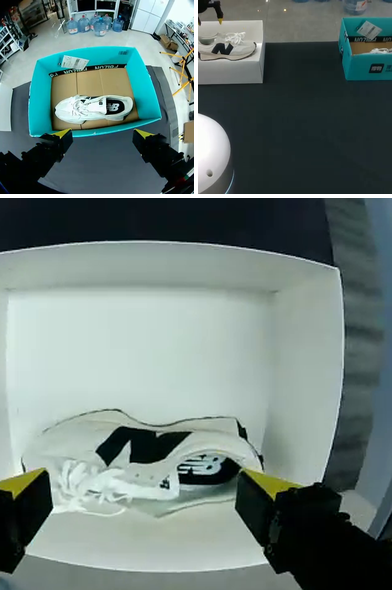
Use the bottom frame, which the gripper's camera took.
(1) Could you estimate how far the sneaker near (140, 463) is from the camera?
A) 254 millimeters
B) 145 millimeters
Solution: A) 254 millimeters
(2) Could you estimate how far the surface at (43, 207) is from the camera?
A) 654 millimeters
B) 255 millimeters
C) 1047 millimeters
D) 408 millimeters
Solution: B) 255 millimeters
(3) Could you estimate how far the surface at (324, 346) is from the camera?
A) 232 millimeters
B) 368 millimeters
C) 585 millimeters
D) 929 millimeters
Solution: A) 232 millimeters
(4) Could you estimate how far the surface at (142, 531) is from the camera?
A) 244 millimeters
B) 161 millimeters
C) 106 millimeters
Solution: A) 244 millimeters
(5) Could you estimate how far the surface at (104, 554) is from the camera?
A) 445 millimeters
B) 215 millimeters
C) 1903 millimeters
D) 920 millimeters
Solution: B) 215 millimeters
